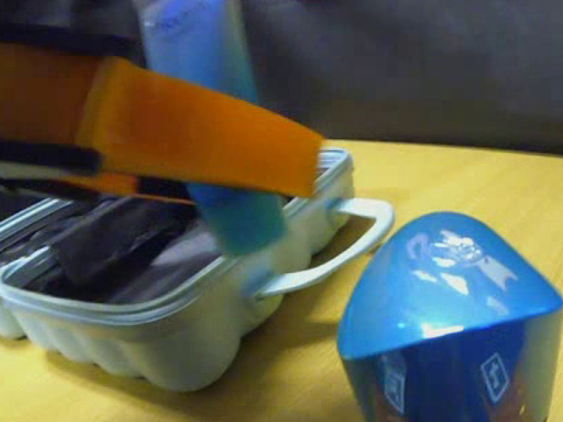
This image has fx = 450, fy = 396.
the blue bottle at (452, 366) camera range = 5.9cm
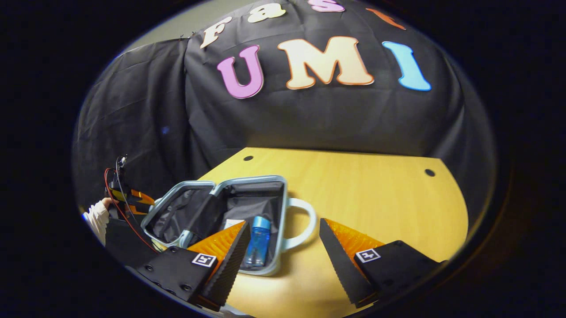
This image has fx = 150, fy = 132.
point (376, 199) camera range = 33.1cm
